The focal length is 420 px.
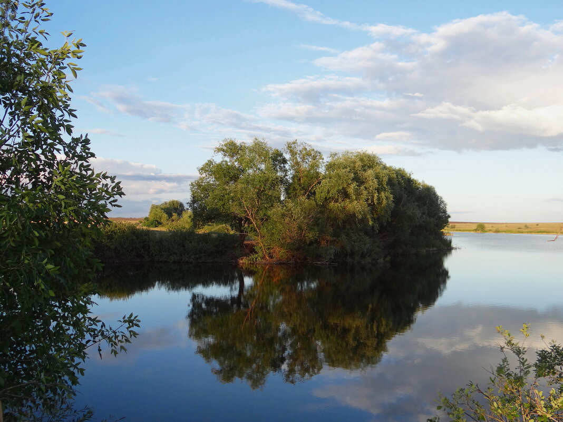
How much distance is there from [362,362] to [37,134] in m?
8.38

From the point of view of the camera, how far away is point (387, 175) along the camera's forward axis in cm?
3431

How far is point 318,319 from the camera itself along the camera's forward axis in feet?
46.7

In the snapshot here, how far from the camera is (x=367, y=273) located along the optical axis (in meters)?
27.4

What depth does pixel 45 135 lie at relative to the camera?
4.97 metres

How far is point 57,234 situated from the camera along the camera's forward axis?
193 inches

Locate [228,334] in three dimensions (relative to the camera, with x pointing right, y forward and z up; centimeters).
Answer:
(-156, 1223, -363)

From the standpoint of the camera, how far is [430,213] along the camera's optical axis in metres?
48.3

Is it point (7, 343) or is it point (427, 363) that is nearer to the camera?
point (7, 343)

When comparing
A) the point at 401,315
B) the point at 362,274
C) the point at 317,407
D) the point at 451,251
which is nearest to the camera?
the point at 317,407

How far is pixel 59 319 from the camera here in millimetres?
4902

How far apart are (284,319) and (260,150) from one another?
1907 centimetres

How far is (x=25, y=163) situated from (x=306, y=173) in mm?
28701

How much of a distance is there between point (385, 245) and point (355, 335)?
29652mm

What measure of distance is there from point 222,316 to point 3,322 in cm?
1043

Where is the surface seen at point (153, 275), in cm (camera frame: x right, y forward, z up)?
(-773, 2503, -390)

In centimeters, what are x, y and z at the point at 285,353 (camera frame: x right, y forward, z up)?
(10, 1054, -361)

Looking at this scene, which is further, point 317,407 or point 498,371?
point 317,407

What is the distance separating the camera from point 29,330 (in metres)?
4.74

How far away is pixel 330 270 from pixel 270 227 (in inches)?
211

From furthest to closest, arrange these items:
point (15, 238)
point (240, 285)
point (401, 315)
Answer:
point (240, 285) > point (401, 315) > point (15, 238)

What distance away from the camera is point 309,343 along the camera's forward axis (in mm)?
11367

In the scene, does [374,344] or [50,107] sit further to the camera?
[374,344]
